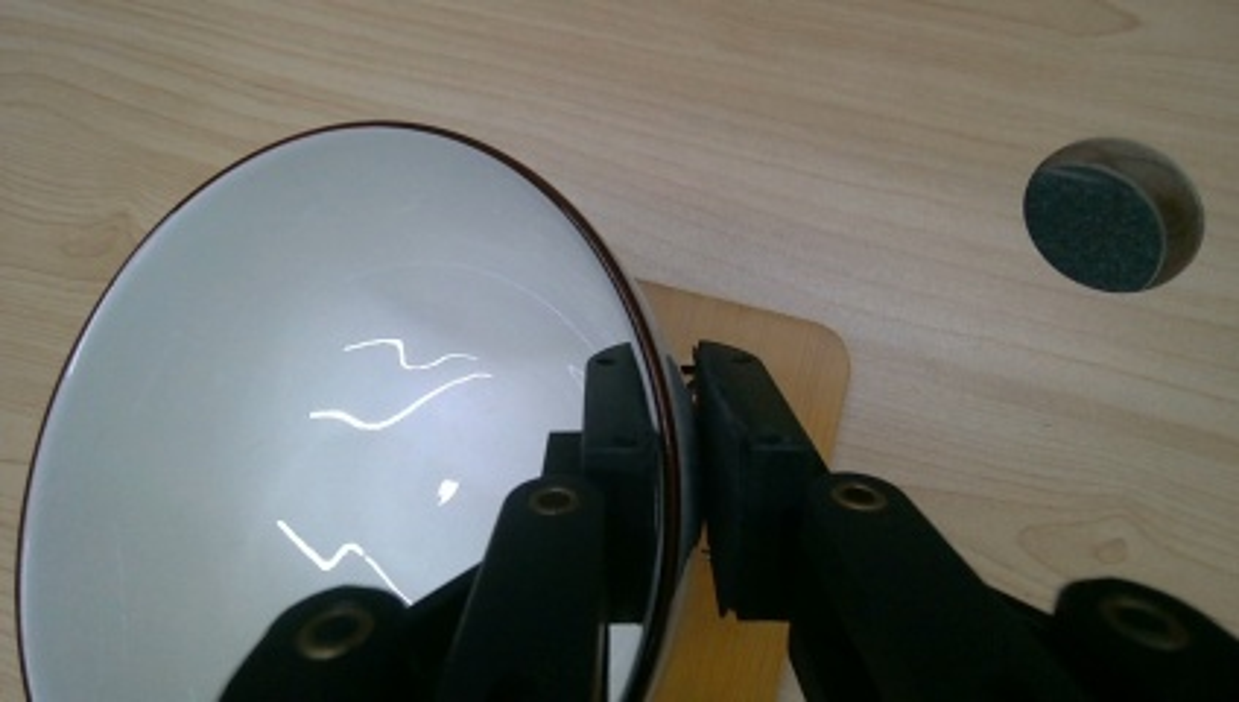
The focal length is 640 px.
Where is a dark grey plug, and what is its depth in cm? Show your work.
Position in the image: (1111, 214)
Edges: (1054, 156), (1174, 276)
Span in the image = √((1174 - 1054)² + (276 - 156)²) = 170 px
Physical span ≈ 5.1 cm
Depth = focal length · physical span / span in the image = 640 · 5.1 / 170 = 19.2 cm
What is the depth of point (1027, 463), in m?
0.184
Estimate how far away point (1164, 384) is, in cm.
18.5
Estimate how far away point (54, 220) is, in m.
0.234
